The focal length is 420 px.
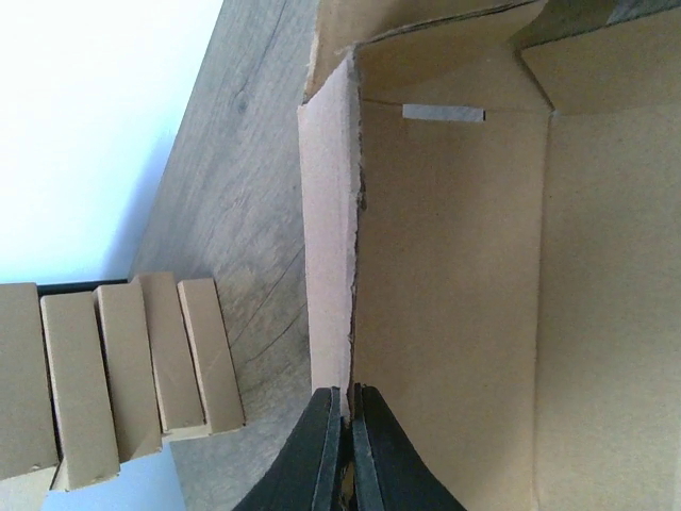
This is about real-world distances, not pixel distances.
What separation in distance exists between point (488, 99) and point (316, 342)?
0.099 m

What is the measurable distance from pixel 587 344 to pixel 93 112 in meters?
0.463

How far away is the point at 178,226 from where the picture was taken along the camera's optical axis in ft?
1.476

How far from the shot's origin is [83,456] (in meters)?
0.272

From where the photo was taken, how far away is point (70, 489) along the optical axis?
262mm

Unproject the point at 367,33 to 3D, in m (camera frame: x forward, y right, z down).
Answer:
(0.095, 0.005, -0.052)

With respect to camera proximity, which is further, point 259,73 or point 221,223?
point 221,223

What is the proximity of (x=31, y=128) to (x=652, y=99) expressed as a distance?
0.487 m

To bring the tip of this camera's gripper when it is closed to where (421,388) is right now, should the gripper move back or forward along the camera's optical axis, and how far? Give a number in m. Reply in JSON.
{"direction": "forward", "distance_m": 0.047}

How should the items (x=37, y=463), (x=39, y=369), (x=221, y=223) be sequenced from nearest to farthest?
(x=37, y=463), (x=39, y=369), (x=221, y=223)

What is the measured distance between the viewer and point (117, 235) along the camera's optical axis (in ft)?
1.867

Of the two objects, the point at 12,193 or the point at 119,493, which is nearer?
the point at 12,193

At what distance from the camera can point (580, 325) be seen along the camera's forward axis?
148 mm

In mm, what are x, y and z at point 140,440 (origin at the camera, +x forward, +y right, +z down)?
(305, -150, 133)

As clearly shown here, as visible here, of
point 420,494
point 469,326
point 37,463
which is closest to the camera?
point 420,494

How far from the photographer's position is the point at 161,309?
346mm

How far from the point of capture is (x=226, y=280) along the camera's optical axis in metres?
0.369

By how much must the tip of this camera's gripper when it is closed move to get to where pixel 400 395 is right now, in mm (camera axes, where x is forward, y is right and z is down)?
(42, 18, 10)

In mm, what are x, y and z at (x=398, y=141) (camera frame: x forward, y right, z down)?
(129, 17, -37)

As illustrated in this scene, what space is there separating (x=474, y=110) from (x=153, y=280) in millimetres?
306

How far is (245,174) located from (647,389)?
291 mm

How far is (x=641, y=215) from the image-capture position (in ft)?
0.436

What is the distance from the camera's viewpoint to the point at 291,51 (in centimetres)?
28.1

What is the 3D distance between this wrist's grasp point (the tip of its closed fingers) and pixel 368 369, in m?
0.035

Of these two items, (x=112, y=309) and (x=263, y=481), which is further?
(x=112, y=309)

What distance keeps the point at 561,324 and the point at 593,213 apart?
0.041 m

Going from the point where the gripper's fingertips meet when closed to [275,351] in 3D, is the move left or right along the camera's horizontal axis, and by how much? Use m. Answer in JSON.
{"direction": "left", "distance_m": 0.053}
